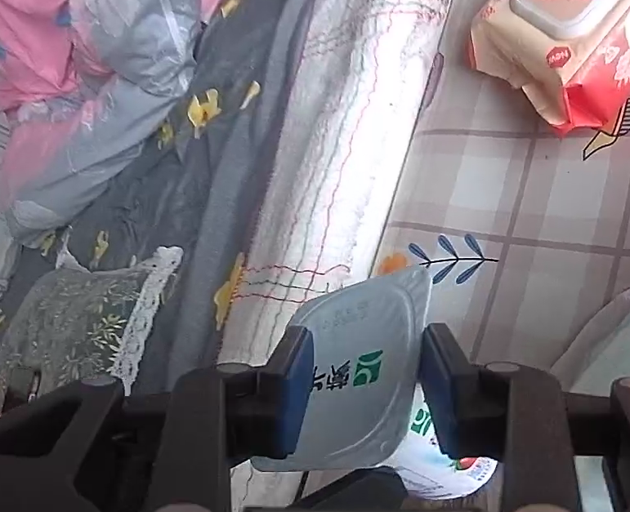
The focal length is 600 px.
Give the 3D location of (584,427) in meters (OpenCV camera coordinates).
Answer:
(0.042, 0.028, 0.088)

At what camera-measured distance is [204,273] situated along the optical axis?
1.760 feet

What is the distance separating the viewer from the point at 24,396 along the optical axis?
28.20 inches

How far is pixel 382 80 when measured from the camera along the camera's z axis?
0.440 m

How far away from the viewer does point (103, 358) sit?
61.0 centimetres

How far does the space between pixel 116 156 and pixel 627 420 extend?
946 millimetres

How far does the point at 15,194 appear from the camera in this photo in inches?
42.16

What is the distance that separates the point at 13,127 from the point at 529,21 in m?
1.192

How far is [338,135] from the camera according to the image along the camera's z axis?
0.437 meters

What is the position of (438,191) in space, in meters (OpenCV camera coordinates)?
(0.085, -0.044, 0.414)

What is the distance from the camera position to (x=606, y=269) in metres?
0.305

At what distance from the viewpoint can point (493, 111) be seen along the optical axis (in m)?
0.399

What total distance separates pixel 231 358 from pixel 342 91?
8.51 inches

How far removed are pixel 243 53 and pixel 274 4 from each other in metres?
0.069

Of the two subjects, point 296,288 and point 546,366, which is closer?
point 546,366

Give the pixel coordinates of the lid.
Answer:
(355, 371)

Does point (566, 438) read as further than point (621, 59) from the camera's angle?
No

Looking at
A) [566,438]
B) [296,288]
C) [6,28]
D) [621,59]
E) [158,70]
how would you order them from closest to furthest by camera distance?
[566,438] → [621,59] → [296,288] → [158,70] → [6,28]
